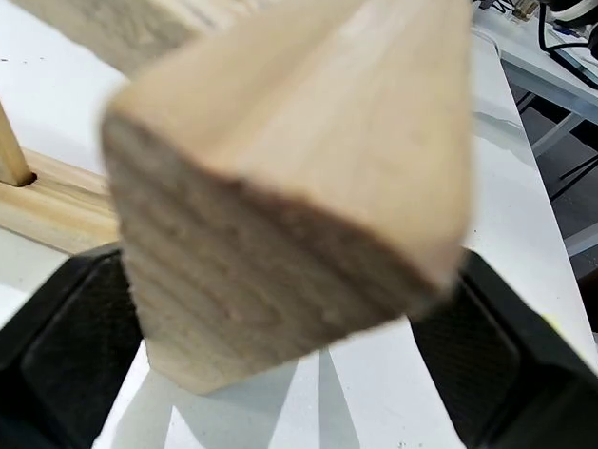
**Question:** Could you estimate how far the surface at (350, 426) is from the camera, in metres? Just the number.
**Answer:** 0.125

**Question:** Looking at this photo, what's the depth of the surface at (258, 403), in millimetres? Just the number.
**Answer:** 123

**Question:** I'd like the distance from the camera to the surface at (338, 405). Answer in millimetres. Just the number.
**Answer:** 130

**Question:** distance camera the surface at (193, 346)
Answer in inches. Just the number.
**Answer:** 3.1

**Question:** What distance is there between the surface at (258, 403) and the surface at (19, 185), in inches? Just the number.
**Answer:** 5.8

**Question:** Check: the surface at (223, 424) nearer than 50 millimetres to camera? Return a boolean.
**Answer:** false

